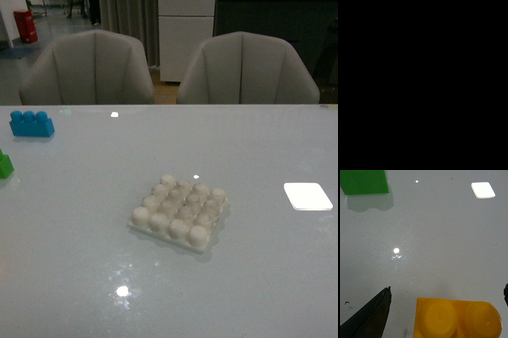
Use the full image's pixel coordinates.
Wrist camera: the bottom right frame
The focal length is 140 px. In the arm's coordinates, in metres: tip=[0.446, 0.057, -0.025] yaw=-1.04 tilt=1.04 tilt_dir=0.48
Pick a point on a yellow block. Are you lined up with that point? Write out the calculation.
Yellow block: pixel (458, 318)
Where the gripper would land if lowered vertically: (433, 301)
Error right in the picture ≈ 0.012 m
Error up in the picture ≈ -0.022 m
Picture right, in the arm's axes = (cos(yaw), sin(yaw)) = (cos(-1.04), sin(-1.04)) = (0.506, -0.862)
Picture up, in the arm's axes = (-sin(yaw), cos(yaw)) = (0.862, 0.506)
Move = error right × picture right + error up × picture up = 0.012 × (0.506, -0.862) + (-0.022) × (0.862, 0.506) = (-0.013, -0.021) m
Goal = tip + move = (0.446, 0.057) + (-0.013, -0.021) = (0.433, 0.036) m
Distance to move = √((-0.013)² + (-0.021)²) = 0.025 m
Lined up (within 0.02 m)? 0.025 ≥ 0.02, so no
